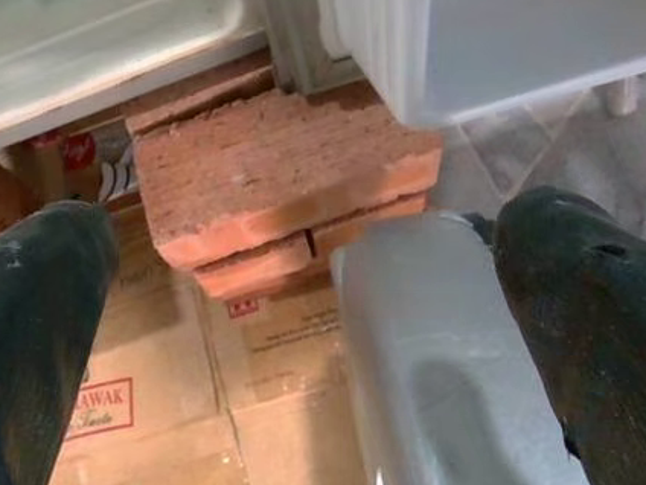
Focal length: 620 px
The spot at pixel [380, 441] is at a depth of 21.4 centimetres.
Measured from the camera, the spot at pixel [116, 470] is 57.7 centimetres away.
Comparing the spot at pixel [587, 203] with the spot at pixel [217, 46], the object at greater depth is the spot at pixel [217, 46].
In camera coordinates, the spot at pixel [492, 192] has a depth of 64.1 centimetres.
From where the picture was taken, the spot at pixel [483, 157] is about 65.4 centimetres away.
